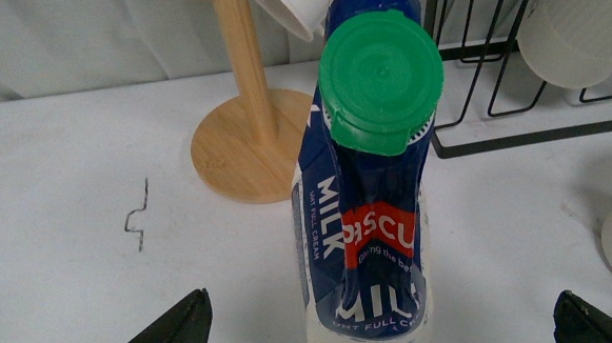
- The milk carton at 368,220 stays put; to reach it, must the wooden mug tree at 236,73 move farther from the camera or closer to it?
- Closer.
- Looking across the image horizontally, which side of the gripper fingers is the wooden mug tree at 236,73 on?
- Left.
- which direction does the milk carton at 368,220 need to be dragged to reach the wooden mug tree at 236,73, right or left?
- Left.
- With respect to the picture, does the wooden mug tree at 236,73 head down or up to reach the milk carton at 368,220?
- Down.
